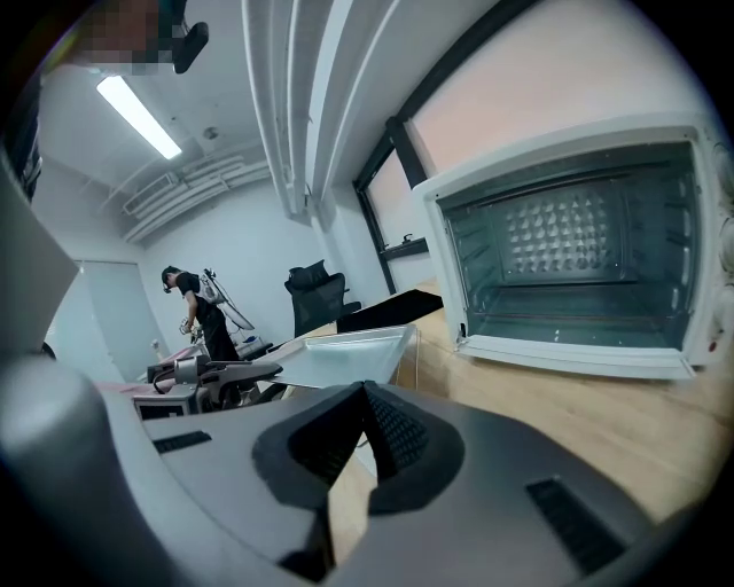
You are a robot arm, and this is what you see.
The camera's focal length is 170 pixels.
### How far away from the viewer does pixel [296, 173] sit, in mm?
1414 mm.

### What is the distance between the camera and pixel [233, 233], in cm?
212.5 cm.

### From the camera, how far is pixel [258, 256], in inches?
90.1 in.

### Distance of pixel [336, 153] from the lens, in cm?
117.5 cm.

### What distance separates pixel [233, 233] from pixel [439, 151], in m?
2.750 m.

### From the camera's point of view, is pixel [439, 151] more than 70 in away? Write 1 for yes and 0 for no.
0

